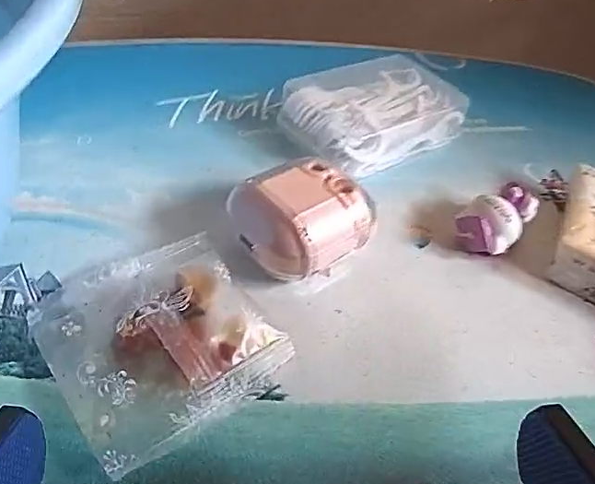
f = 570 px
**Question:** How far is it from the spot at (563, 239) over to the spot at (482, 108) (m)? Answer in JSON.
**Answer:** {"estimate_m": 0.13}

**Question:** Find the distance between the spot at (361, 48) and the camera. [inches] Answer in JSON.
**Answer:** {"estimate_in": 13}

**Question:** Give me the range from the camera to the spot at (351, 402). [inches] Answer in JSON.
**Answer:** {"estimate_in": 6}

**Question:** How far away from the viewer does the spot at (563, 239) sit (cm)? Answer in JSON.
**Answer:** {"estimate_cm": 20}

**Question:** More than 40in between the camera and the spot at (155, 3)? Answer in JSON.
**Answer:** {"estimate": false}

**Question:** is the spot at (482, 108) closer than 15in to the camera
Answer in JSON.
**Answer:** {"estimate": true}

